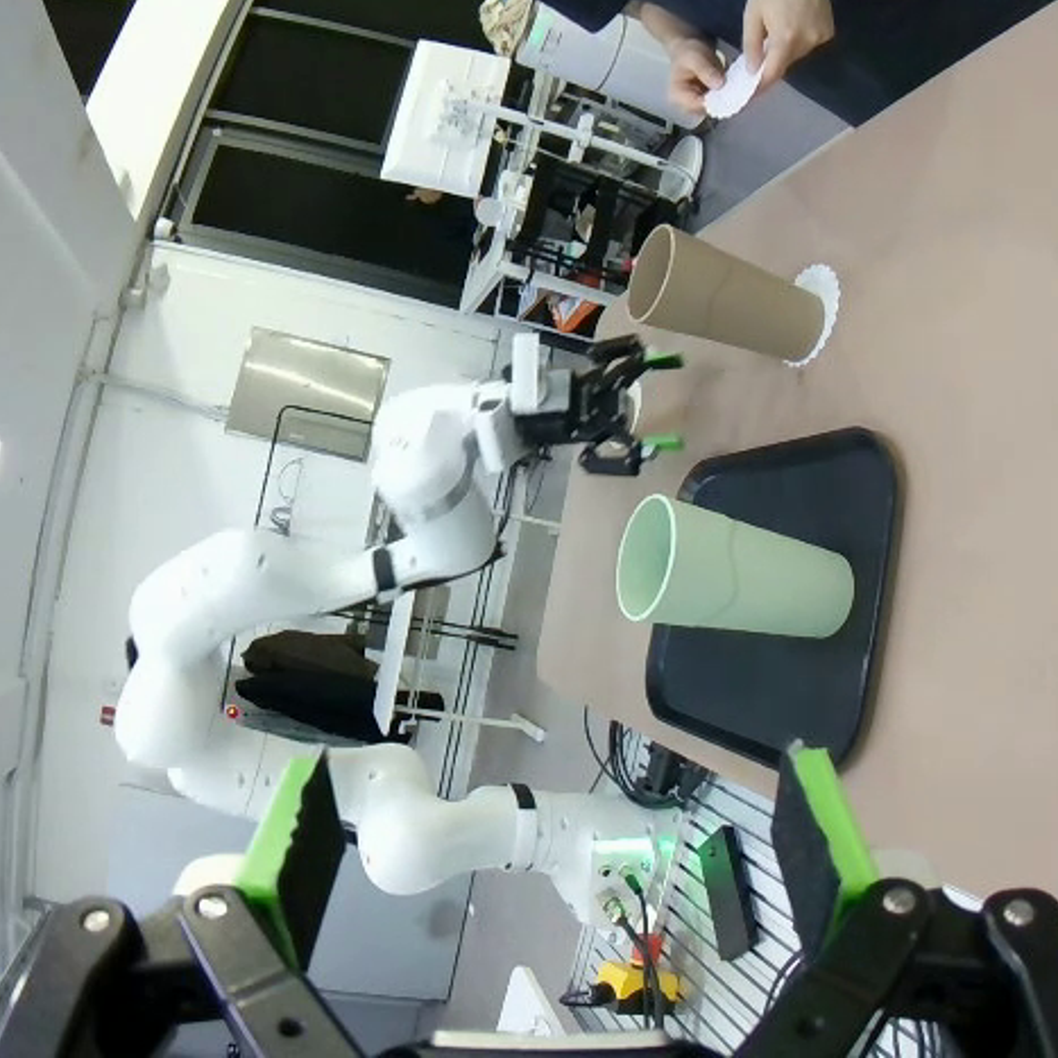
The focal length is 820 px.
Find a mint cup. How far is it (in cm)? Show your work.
Position in the image: (696, 569)
Endpoints: (730, 628), (740, 522)
Apparent size = √((740 - 730)² + (628 - 522)²) = 106 px
Actual size ≈ 7.2 cm
Depth = focal length × actual size / apparent size = 820 × 7.2 / 106 = 55.7 cm
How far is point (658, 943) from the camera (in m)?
0.917
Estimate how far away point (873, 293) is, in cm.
59.7
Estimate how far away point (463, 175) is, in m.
3.179
